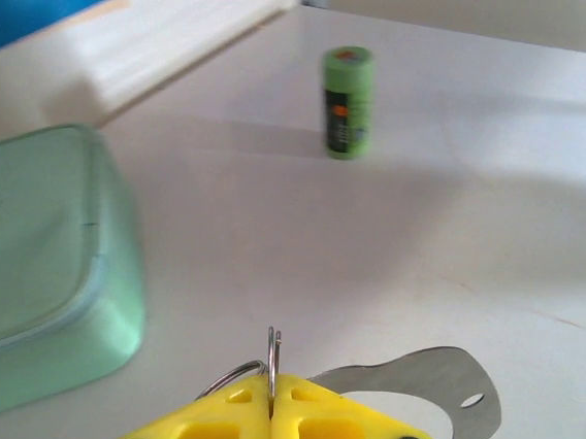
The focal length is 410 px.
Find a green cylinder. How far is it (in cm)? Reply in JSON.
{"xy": [349, 66], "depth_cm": 38.3}
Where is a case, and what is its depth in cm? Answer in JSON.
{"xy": [39, 270], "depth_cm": 28.9}
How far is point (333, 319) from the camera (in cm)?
33.2
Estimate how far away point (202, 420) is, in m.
0.072
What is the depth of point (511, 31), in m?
0.642
